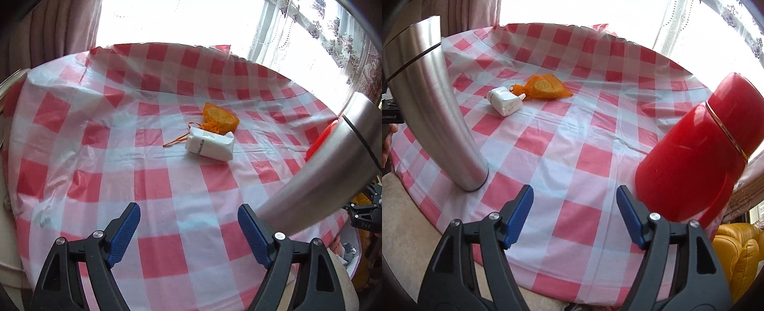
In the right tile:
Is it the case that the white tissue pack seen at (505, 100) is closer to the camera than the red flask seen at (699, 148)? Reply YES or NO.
NO

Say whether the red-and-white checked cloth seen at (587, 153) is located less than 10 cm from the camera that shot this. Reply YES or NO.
NO

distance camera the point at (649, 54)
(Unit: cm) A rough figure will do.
36

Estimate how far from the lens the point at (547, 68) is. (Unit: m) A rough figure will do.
0.44

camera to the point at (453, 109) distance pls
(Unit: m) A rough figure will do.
0.10

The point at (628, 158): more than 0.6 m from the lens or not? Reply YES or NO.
NO

